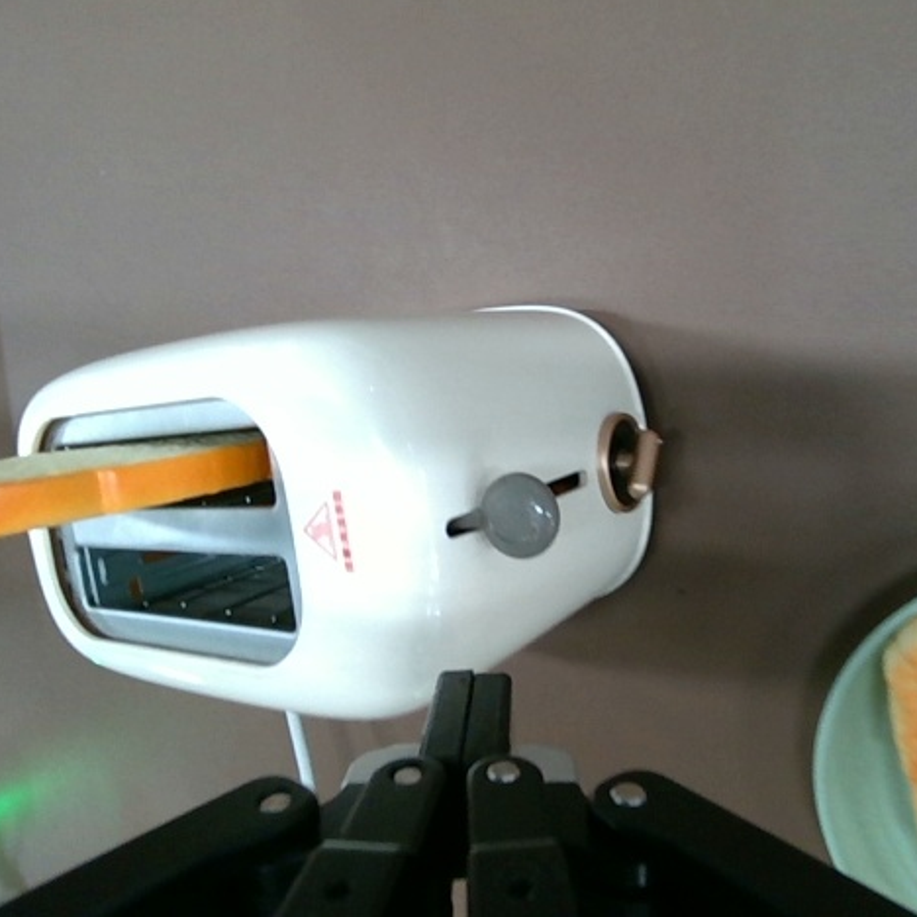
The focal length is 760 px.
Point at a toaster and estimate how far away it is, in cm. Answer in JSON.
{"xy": [453, 500], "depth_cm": 21.3}
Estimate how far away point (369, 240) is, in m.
0.404
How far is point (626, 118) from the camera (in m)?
0.320
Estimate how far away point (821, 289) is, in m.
0.289
